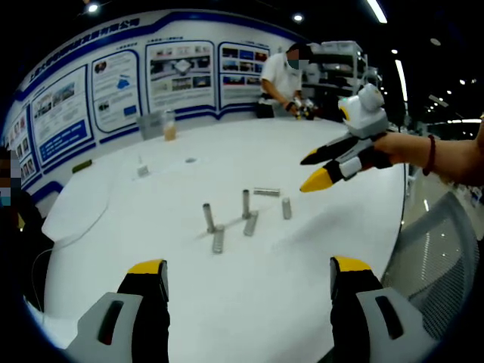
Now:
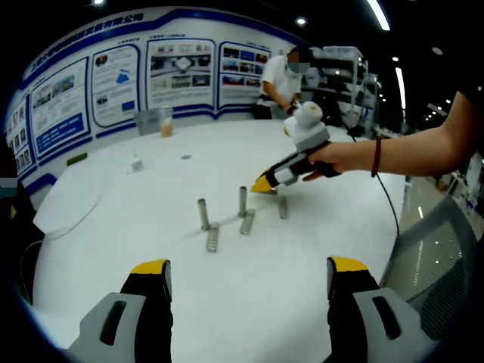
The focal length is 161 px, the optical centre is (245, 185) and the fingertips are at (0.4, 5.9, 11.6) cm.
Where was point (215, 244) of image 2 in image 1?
[221, 246]
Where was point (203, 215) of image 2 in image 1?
[208, 219]
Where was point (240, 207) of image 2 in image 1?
[244, 209]
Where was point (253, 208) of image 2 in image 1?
[256, 209]
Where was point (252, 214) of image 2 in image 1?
[256, 215]
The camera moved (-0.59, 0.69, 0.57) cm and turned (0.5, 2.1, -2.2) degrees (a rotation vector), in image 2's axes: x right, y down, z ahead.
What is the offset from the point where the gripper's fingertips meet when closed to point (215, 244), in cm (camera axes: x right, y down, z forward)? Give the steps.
Same point in image 1: (221, 246)
Lens distortion: small
Corrected for the turn = (221, 246) rotated by (-0.5, -2.1, 2.2) degrees = (212, 247)
Shift in x = 212 - 215 = -3 px, too small to triangulate
Depth ≈ 22.8 cm
Right of the camera ≈ -4.5 cm
Down from the camera ≈ 9.0 cm
From the fingertips = (right, down, depth) - fingertips = (-4.5, 9.0, 22.8) - (0.4, 5.9, 11.6) = (-4.9, 3.1, 11.2) cm
Between the fingers? no
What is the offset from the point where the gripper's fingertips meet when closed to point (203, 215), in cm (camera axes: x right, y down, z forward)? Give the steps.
Same point in image 1: (208, 219)
Lens distortion: small
Corrected for the turn = (208, 219) rotated by (-0.5, -2.1, 2.2) degrees = (200, 219)
Shift in y = 219 - 215 = 4 px, too small to triangulate
Depth ≈ 23.6 cm
Right of the camera ≈ -6.5 cm
Down from the camera ≈ 4.7 cm
From the fingertips = (right, down, depth) - fingertips = (-6.5, 4.7, 23.6) - (0.4, 5.9, 11.6) = (-6.9, -1.2, 12.0) cm
Between the fingers? no
